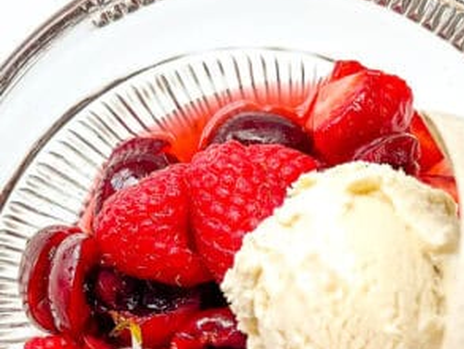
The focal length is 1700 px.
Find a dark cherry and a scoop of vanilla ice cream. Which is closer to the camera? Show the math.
Dark cherry: pixel (144, 306), depth ≈ 35.0 cm
Scoop of vanilla ice cream: pixel (349, 299), depth ≈ 30.6 cm
Compare the depths: 30.6 < 35.0
Closer to the camera: scoop of vanilla ice cream
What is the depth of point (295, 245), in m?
0.313
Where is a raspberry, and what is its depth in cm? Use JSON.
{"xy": [238, 194], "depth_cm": 33.2}
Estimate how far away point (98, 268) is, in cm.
34.9
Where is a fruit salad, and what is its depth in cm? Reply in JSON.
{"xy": [189, 332], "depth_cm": 33.9}
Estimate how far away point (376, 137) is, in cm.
35.2
